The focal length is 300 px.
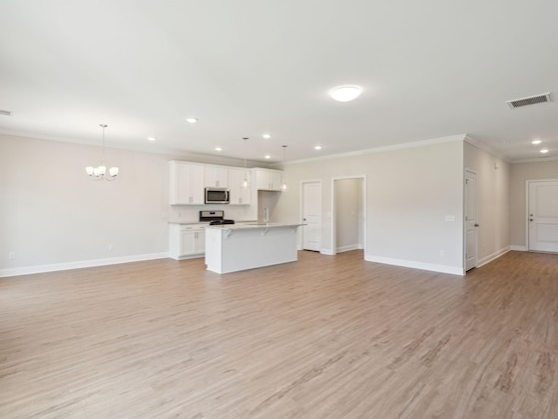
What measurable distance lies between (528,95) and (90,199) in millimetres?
7514

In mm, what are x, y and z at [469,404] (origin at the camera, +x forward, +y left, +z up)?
(2088, -1291, -1320)

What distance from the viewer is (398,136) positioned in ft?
19.4

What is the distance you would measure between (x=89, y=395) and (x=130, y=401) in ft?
1.07

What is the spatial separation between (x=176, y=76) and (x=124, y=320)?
9.16ft

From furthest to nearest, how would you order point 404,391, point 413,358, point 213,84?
point 213,84
point 413,358
point 404,391

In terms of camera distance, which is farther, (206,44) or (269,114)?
(269,114)

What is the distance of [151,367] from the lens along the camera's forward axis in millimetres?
2487

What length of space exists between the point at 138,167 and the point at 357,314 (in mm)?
5816

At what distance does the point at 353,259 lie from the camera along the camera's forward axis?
7514 millimetres

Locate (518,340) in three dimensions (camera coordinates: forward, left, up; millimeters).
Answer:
(3097, -2395, -1309)

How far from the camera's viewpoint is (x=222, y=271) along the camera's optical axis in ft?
18.9

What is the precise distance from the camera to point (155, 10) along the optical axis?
2.11 metres

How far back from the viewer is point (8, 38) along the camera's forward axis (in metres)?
2.44

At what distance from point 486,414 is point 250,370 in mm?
1648

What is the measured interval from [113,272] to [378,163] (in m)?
6.12

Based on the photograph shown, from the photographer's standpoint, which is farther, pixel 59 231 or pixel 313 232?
pixel 313 232

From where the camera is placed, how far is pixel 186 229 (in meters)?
7.22

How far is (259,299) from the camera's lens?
14.1 ft

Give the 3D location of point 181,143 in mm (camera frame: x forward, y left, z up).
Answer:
(6678, 2173, 1461)

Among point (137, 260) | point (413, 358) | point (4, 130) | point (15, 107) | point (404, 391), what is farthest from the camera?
point (137, 260)

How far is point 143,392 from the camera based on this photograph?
215 cm

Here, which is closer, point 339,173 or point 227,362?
point 227,362
